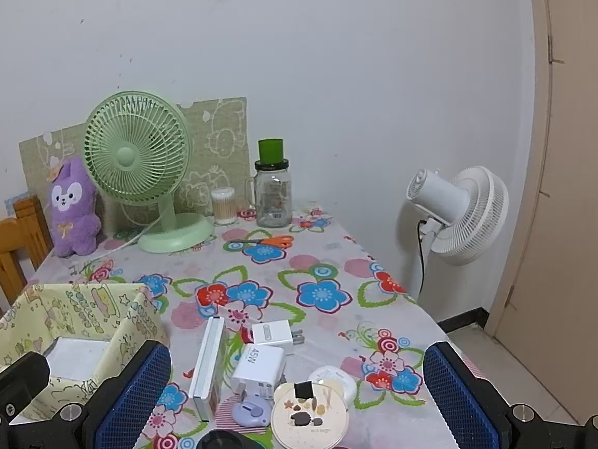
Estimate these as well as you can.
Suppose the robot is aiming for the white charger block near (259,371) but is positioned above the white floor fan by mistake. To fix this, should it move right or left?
left
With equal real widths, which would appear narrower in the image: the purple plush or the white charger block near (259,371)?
the purple plush
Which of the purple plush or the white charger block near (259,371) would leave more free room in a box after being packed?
the white charger block
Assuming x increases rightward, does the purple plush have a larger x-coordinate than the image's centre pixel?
no
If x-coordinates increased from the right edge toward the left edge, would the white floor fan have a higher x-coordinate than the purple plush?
no
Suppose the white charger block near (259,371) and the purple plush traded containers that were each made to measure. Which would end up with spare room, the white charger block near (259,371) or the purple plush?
the white charger block
